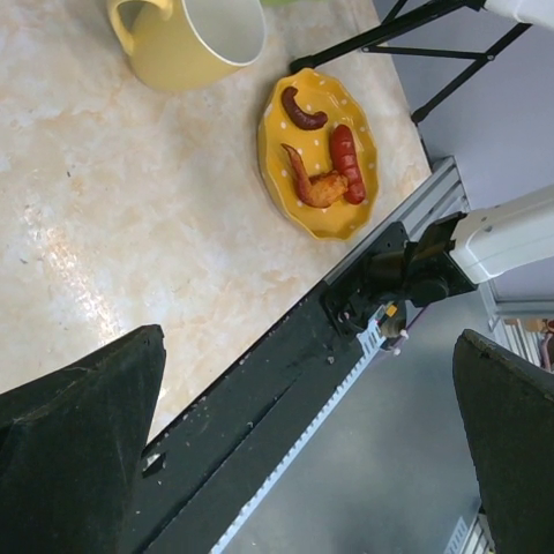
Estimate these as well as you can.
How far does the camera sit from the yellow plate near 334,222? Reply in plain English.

The camera depth at the yellow plate is 588 millimeters.

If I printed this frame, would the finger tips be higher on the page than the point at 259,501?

Yes.

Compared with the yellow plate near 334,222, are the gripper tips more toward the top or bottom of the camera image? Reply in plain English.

The gripper tips are nearer the bottom of the camera image than the yellow plate near 334,222.

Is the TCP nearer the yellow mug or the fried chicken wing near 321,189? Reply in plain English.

Between the yellow mug and the fried chicken wing near 321,189, the end effector is closest to the yellow mug.

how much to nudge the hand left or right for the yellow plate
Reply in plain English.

The left/right gap between the gripper fingers and the yellow plate measures 35 millimeters to the right.

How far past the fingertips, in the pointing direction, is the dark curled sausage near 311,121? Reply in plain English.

For the fingertips to be even with the dark curled sausage near 311,121, the arm must advance 407 millimeters.

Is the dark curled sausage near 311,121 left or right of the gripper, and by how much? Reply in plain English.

With respect to the gripper tips, the lateral displacement of the dark curled sausage near 311,121 is 7 millimeters to the right.

